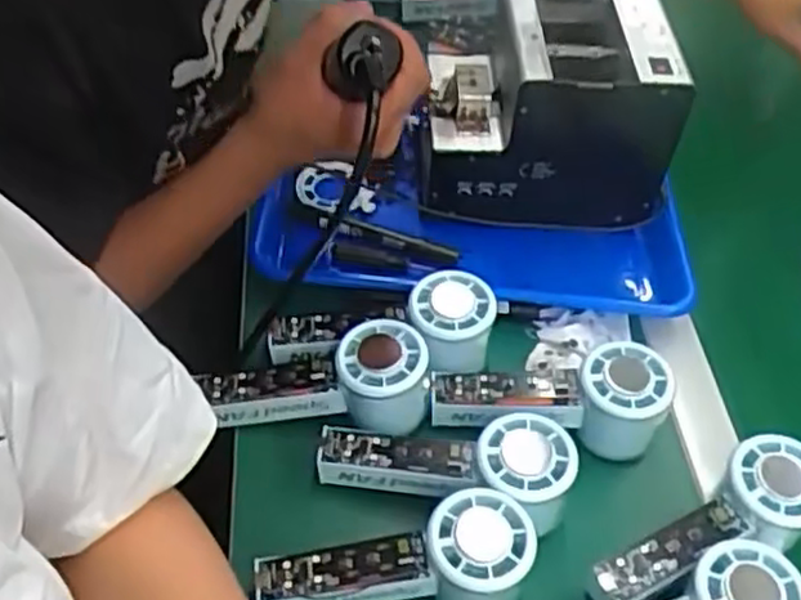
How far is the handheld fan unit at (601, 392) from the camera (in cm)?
55.3
